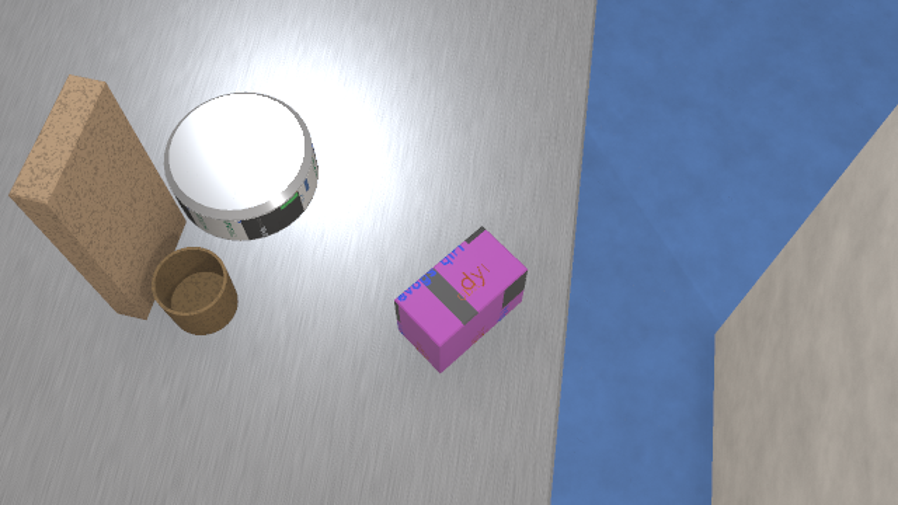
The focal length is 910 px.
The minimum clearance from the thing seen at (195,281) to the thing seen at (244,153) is 20 mm.
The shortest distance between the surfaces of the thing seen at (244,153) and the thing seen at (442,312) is 91 mm.
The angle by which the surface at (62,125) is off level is 0 deg.
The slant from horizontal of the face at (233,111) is 0 deg.
